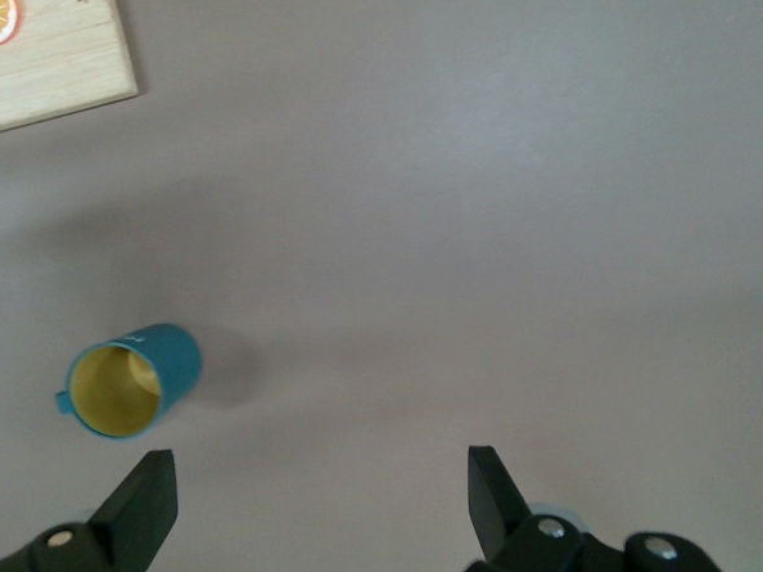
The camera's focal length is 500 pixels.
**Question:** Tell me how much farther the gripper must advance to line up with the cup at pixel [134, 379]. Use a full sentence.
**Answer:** The forward distance from the fingertips along the gripper's pointing direction to the cup at pixel [134, 379] is 0.305 m.

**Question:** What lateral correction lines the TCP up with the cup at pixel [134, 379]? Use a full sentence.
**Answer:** Lining my fingers up with the cup at pixel [134, 379] takes a sideways move of 0.198 m to the left.

